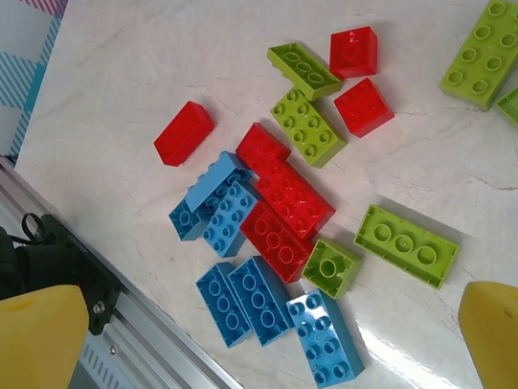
Input: If the photo were rotated 180 degrees, would the red square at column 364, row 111 be to the left or right of the green lego at column 501, row 35?
Output: right
Input: Viewed from the camera, which direction does the red lego at column 191, row 124 move if it trades places with the small lime brick at column 332, row 265: left or right?
Output: right
Input: A box must be placed so both the green lego at column 501, row 35 and the small lime brick at column 332, row 265 are to its left in the image. Which one should it sit just beside, the small lime brick at column 332, row 265 or the green lego at column 501, row 35?
Output: the green lego
Input: Would it be wrong to say the gripper is to the right of the red square in the wrist camera image?
Output: yes
